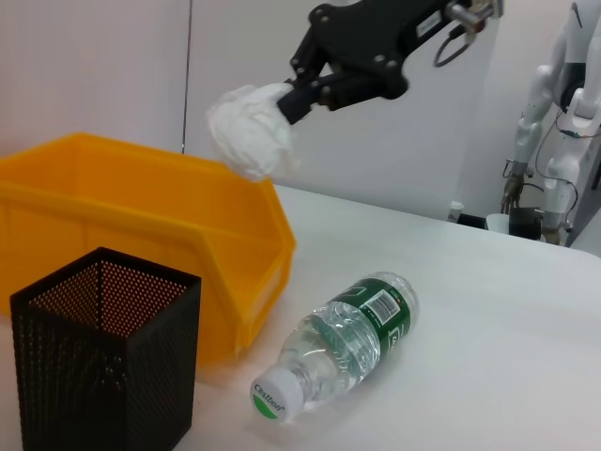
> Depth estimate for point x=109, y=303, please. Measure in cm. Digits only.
35.5
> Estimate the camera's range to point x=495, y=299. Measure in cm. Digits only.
58.7
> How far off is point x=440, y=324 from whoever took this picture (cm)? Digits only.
52.7
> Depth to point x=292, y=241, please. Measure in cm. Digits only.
50.0
